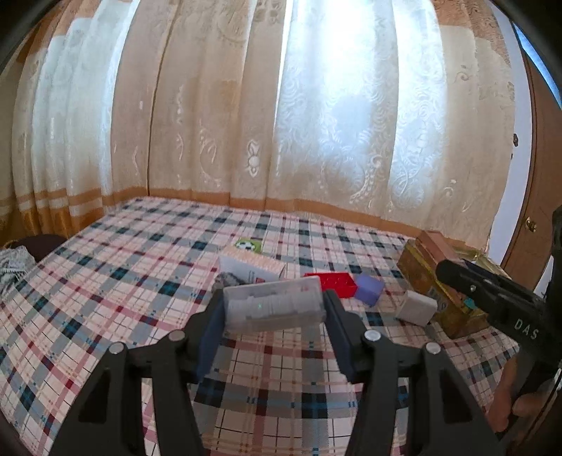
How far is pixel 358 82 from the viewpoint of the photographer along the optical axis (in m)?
0.34

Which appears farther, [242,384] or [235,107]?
[235,107]

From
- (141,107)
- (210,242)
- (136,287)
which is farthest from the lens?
(141,107)

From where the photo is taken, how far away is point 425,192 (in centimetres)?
42.6

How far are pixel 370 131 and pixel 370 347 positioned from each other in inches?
17.56

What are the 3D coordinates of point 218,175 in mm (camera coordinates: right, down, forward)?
(-130, -148, 466)

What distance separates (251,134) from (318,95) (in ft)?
0.57

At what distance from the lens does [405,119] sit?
0.37m

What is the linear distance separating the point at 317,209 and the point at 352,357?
1.485 feet

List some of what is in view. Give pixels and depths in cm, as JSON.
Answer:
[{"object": "translucent plastic case", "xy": [274, 305], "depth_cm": 10.8}, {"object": "plaid bedcover", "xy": [141, 246], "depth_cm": 29.6}, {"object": "red block", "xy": [332, 282], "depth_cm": 25.7}]

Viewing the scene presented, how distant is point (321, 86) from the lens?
0.38 meters

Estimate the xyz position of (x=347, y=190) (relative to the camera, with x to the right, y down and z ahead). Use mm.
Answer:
(166, -115, 465)

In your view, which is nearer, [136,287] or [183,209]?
[136,287]

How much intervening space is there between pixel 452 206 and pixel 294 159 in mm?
453

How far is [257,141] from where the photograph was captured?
411mm

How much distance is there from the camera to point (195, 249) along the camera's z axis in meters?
0.32

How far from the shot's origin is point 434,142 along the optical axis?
1.179 feet

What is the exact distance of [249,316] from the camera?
0.10 m
